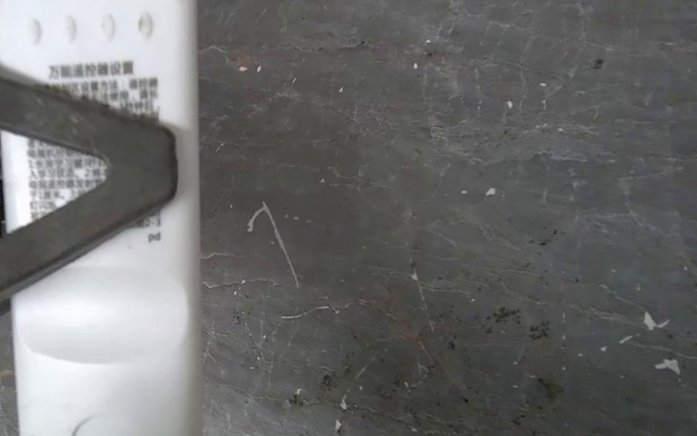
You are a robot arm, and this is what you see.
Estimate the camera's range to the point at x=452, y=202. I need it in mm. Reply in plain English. Along the camera's viewing axis, the point at x=452, y=202 is 369 mm out.
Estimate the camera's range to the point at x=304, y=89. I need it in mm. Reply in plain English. Along the camera's viewing axis, the point at x=304, y=89 is 410 mm out.
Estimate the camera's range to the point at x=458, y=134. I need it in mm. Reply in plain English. Along the camera's viewing axis, the point at x=458, y=134 is 394 mm out.
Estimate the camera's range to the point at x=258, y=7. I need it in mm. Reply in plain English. Along the camera's viewing axis, the point at x=258, y=7 is 448 mm out.
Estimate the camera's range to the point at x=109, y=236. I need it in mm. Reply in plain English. Along the camera's viewing axis, the point at x=109, y=236 is 96 mm out.
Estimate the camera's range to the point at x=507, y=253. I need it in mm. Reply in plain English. Along the camera's viewing axis, the point at x=507, y=253 is 355 mm out.
